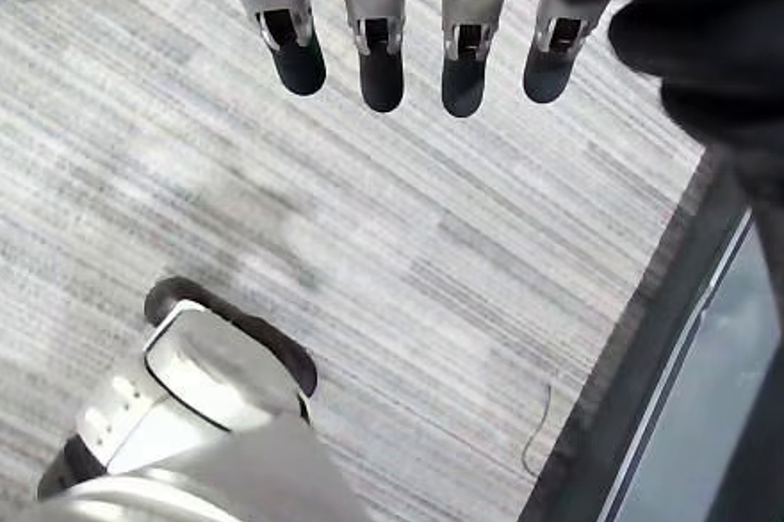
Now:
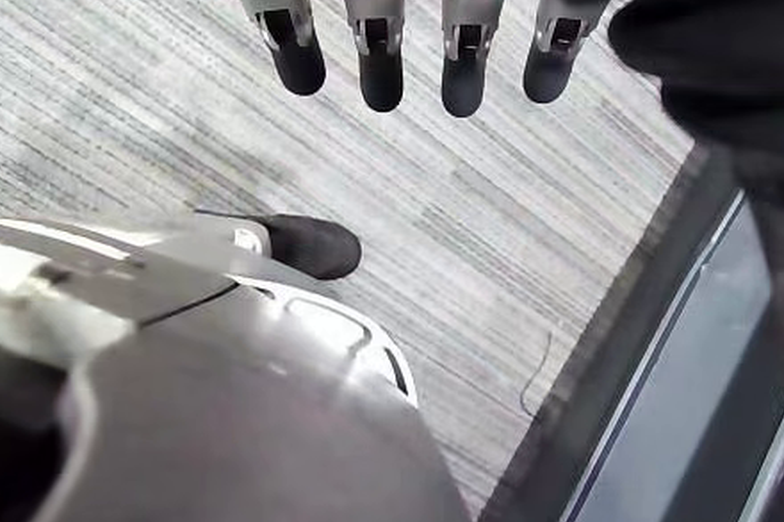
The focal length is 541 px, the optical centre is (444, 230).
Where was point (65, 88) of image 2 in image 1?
[43, 162]
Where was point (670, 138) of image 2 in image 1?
[663, 177]
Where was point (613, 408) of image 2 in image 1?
[619, 467]
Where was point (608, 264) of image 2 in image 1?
[607, 311]
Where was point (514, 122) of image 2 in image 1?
[500, 170]
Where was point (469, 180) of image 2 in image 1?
[457, 232]
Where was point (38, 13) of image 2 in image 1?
[18, 91]
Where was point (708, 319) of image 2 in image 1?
[714, 366]
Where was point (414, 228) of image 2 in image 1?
[402, 283]
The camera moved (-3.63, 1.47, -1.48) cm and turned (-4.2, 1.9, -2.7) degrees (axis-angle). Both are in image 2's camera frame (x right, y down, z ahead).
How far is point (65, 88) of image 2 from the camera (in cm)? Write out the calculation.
Match in image 1: (43, 162)
Lens distortion: small
Corrected for the turn = (43, 162) rotated by (4.2, -1.9, 2.7) degrees = (14, 99)
Parallax in x = 14 - 65 = -51 px
Pixels from centre = 14 - 444 = -430 px
Depth = (focal length × move right - pixels from centre × move ahead) / parallax = (541 × (-3.63) - (-430) × (-1.48)) / (-51) = (-1963.83 - 636.4) / (-51) = -2600.23 / (-51) = 51.0 cm
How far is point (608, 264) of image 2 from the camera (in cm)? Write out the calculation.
Match in image 1: (607, 311)
Lens distortion: small
Corrected for the turn = (607, 311) rotated by (4.2, -1.9, 2.7) degrees = (583, 277)
Parallax in x = 583 - 608 = -25 px
Pixels from centre = 583 - 444 = 139 px
Depth = (focal length × move right - pixels from centre × move ahead) / parallax = (541 × (-3.63) - 139 × (-1.48)) / (-25) = (-1963.83 - (-205.72)) / (-25) = -1758.11 / (-25) = 70.3 cm
